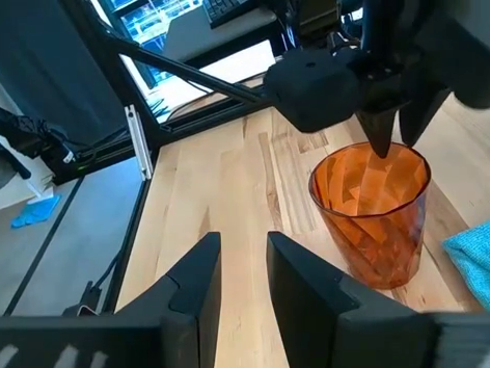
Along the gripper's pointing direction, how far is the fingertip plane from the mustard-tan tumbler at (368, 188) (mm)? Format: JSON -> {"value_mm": 185}
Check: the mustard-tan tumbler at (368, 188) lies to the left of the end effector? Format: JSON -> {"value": false}
